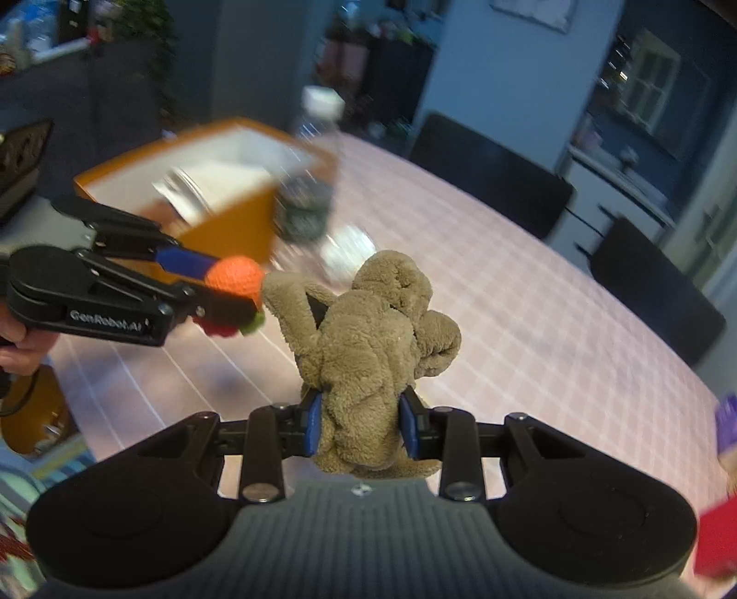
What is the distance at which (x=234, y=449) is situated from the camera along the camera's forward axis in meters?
0.083

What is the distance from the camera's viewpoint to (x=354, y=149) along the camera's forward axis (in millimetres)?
770

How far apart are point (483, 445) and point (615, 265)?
77.9cm

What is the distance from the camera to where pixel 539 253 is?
2.044 feet

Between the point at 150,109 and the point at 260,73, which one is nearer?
the point at 150,109

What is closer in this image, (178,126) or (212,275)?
(212,275)

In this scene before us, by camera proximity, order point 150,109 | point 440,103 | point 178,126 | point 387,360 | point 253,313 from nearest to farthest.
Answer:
point 387,360 → point 253,313 → point 150,109 → point 178,126 → point 440,103

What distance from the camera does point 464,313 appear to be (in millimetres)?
454

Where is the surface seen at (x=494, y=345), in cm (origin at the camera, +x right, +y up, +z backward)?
(16.6, -4.4, -42.5)

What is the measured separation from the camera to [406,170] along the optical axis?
741 millimetres

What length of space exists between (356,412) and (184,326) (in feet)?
1.007

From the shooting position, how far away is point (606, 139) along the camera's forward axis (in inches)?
63.25

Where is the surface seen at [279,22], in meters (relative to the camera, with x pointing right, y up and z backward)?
(-0.597, 1.997, -1.697)

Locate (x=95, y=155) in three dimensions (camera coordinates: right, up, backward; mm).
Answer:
(-1333, 766, -1172)

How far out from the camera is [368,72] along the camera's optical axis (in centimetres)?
243.7

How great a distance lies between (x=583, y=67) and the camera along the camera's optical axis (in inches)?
44.64

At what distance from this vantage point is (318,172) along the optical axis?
317 millimetres

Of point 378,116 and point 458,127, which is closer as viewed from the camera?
point 458,127

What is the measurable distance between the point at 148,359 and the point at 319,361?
27.8cm

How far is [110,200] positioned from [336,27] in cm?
274.8

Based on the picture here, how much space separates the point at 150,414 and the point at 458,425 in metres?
0.304

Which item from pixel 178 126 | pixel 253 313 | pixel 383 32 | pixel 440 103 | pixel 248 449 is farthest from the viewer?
pixel 383 32

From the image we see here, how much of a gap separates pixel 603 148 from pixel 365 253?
221.3 cm
